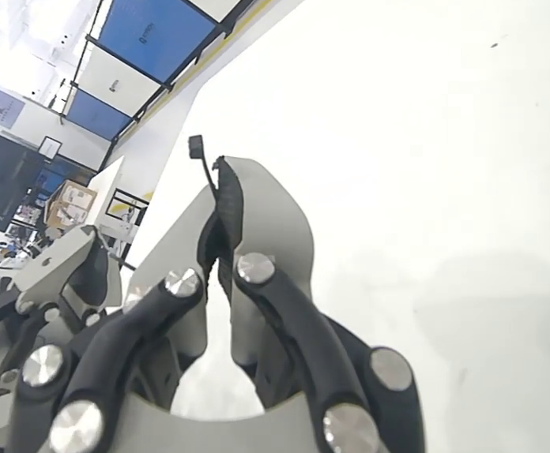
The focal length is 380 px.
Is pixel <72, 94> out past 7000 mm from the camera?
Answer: no
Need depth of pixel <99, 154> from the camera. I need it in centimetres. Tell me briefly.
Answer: From the viewpoint of this photo, pixel <99, 154> is 483.9 cm away.
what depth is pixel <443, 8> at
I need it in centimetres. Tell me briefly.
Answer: The depth of pixel <443, 8> is 25.3 cm.
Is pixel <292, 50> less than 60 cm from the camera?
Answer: yes
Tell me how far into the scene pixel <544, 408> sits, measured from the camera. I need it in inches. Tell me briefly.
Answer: Measured from the camera, pixel <544, 408> is 5.8 in away.
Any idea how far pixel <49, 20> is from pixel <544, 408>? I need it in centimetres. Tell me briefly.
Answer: The distance of pixel <49, 20> from pixel <544, 408> is about 694.0 cm.
